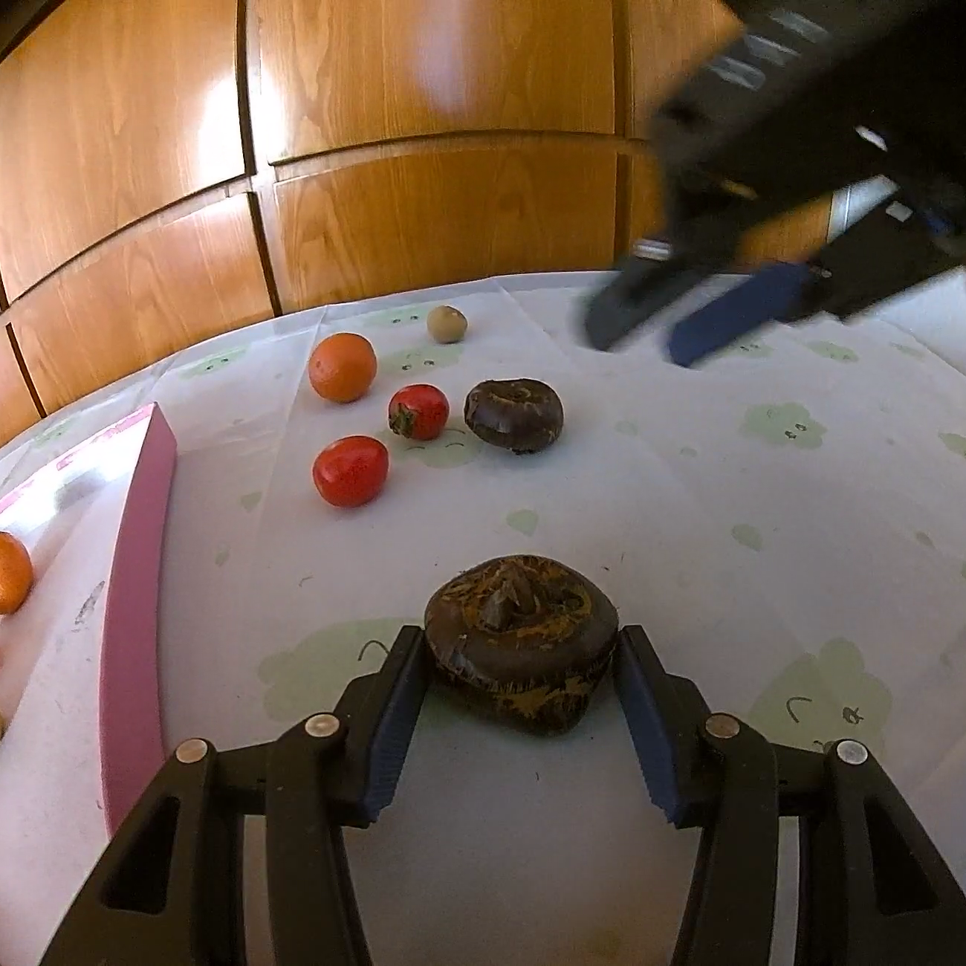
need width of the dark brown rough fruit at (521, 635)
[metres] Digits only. 0.045
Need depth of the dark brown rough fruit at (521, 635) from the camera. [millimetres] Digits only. 100
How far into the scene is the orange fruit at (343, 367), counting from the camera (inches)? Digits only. 8.6
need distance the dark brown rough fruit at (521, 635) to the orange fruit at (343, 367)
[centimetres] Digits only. 18.3
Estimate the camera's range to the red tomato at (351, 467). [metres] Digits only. 0.158
